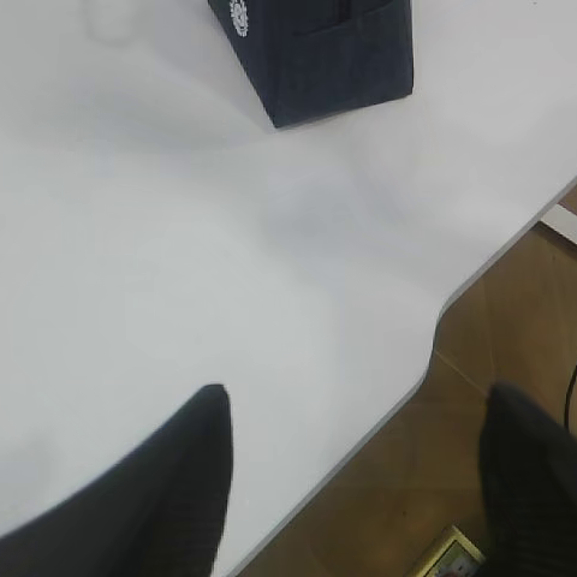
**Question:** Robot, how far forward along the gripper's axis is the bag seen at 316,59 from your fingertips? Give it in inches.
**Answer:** 13.9

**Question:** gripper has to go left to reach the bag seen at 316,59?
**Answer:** Yes.

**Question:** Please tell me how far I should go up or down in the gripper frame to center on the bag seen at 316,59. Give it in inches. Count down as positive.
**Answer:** -2.5

